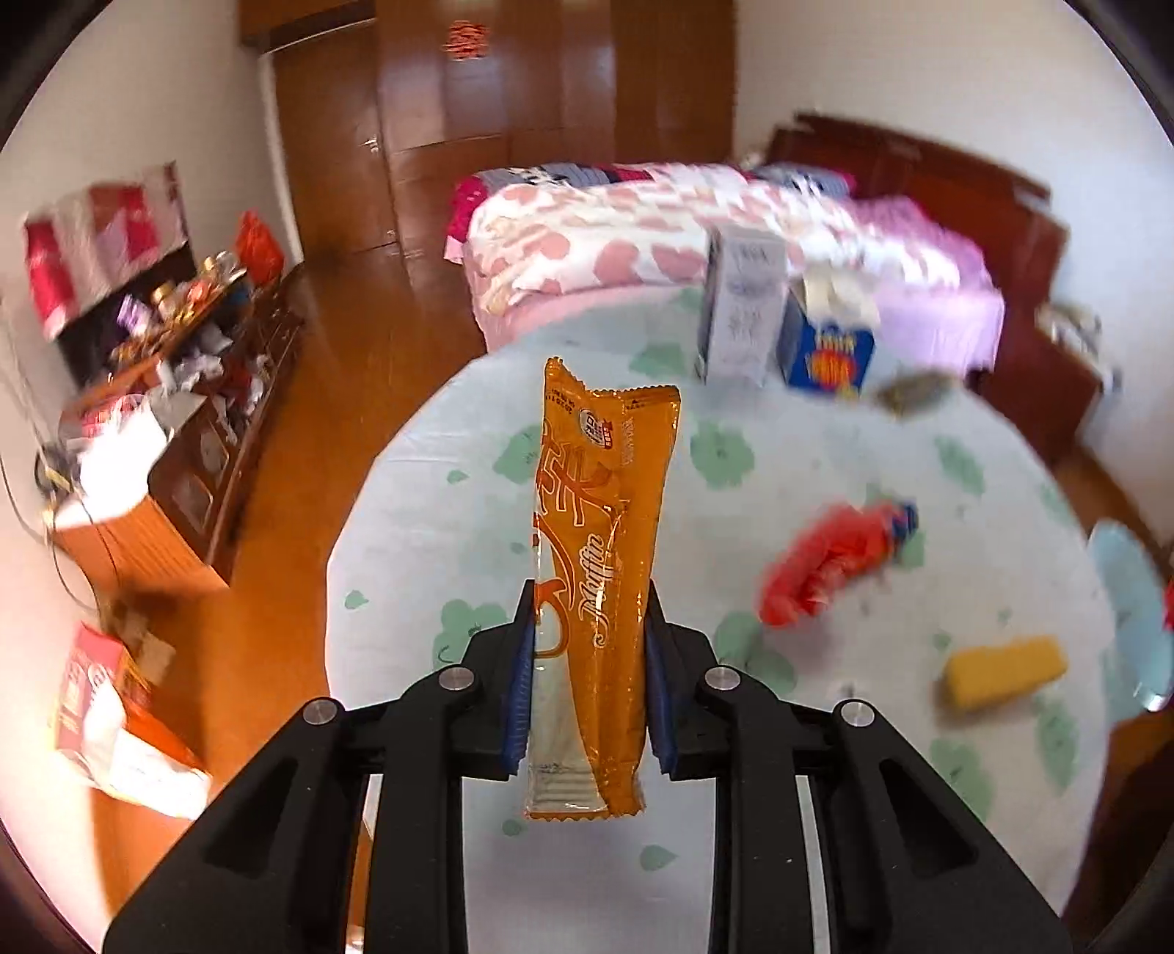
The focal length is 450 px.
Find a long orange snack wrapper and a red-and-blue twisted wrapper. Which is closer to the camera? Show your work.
Long orange snack wrapper: pixel (599, 558), depth ≈ 10.8 cm
Red-and-blue twisted wrapper: pixel (837, 558), depth ≈ 21.2 cm
Depths: 10.8 < 21.2
Closer to the camera: long orange snack wrapper
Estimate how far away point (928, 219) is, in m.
1.35
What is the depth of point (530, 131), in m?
2.44
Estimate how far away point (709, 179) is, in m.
1.48
